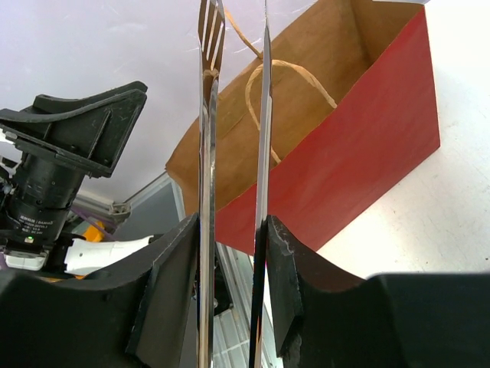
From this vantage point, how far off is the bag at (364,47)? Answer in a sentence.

The distance between the camera and the bag at (364,47) comes out to 41.2 cm.

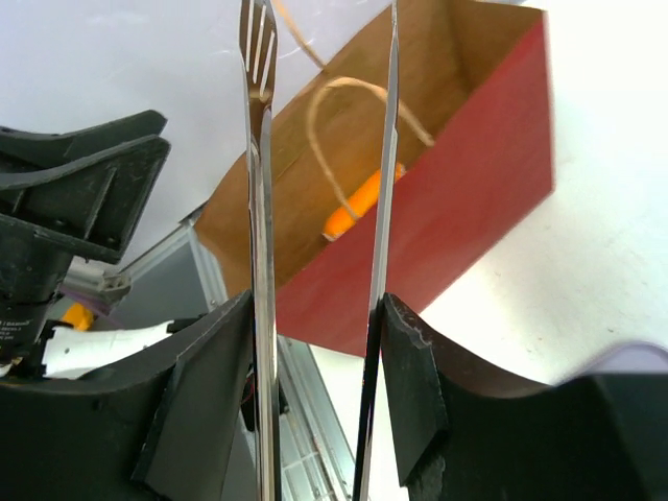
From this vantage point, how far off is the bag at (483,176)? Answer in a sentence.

The distance between the camera and the bag at (483,176) comes out to 35.7 cm.

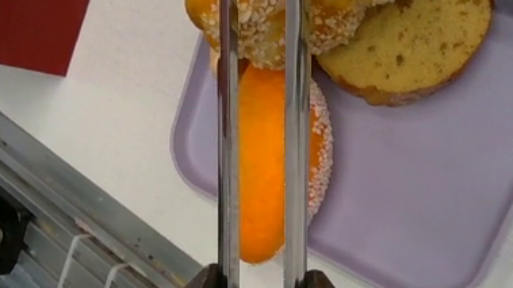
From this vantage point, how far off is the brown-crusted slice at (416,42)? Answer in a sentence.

The distance between the camera and the brown-crusted slice at (416,42) comes out to 26.5 cm.

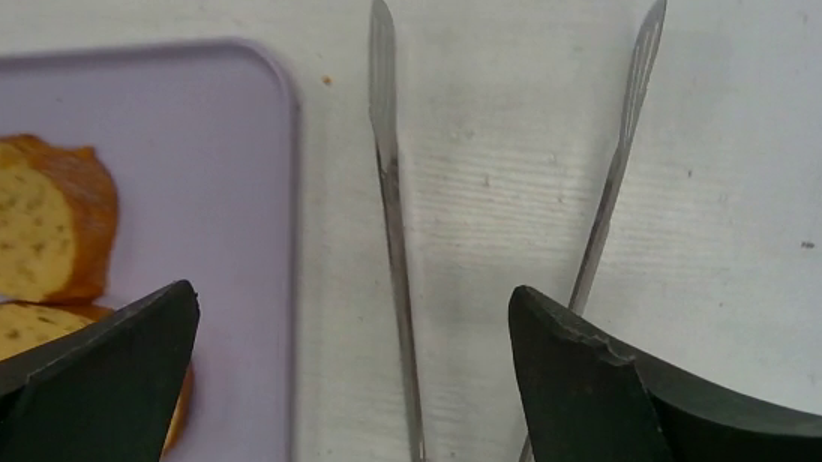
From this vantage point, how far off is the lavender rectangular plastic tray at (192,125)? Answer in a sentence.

The distance between the camera and the lavender rectangular plastic tray at (192,125) comes out to 28.6 cm.

